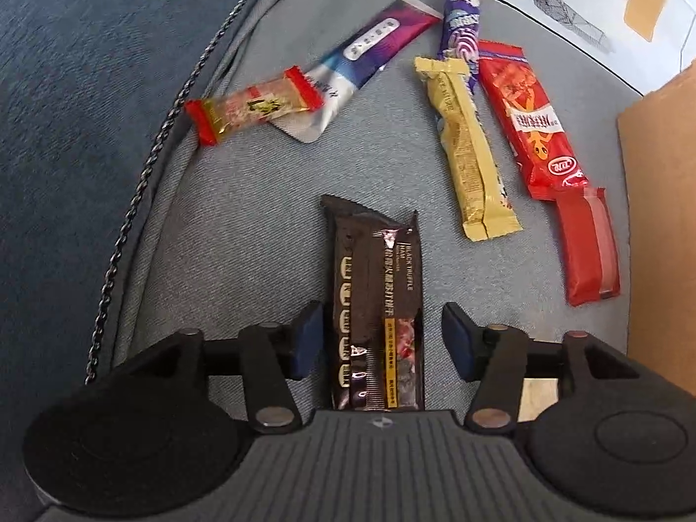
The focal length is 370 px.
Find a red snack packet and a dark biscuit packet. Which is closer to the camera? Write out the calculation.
Red snack packet: at (550, 168), depth ≈ 23.5 cm
Dark biscuit packet: at (374, 326), depth ≈ 15.6 cm
Depths: 15.6 < 23.5
Closer to the camera: dark biscuit packet
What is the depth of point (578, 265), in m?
0.216
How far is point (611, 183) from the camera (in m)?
0.269
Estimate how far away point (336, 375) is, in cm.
14.7
